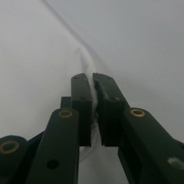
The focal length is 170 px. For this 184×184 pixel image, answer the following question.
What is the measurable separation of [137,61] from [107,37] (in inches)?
1.12

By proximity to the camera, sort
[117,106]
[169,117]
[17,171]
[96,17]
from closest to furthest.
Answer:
[17,171], [117,106], [169,117], [96,17]

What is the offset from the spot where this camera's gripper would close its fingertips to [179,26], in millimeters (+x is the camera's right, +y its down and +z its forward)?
(62, -53, 10)

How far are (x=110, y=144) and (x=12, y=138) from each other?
0.146 feet

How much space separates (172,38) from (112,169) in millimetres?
96

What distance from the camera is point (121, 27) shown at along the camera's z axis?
125 millimetres

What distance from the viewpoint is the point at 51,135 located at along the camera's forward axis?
6.0 cm

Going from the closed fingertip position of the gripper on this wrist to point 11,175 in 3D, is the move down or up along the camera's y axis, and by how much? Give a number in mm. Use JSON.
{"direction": "down", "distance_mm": 19}

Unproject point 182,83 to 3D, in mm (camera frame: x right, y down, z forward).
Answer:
(58, -6, 113)

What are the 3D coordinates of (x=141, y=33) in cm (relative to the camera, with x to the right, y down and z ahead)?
(3.5, -4.2, 12.3)

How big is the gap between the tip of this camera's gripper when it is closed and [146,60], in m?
0.047

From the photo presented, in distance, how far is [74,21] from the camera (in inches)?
5.05

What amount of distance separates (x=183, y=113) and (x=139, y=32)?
0.063 meters

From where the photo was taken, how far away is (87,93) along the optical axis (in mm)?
84

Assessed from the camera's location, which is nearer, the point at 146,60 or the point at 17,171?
the point at 17,171

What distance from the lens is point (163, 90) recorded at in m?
0.113

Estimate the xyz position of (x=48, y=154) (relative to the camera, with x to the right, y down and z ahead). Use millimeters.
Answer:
(-14, 20, 52)

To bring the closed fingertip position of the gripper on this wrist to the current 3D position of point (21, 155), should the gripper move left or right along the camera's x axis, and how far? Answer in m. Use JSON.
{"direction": "left", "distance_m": 0.024}

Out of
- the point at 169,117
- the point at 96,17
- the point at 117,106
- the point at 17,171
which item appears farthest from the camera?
the point at 96,17

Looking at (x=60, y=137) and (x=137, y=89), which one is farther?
(x=137, y=89)

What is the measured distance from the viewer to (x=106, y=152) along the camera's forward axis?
0.089 m

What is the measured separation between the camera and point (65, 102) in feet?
0.284

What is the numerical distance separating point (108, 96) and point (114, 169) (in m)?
0.039

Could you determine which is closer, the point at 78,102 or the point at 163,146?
the point at 163,146

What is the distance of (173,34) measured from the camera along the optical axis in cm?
12.2

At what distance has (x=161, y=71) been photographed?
0.116m

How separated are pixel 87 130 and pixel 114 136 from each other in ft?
0.043
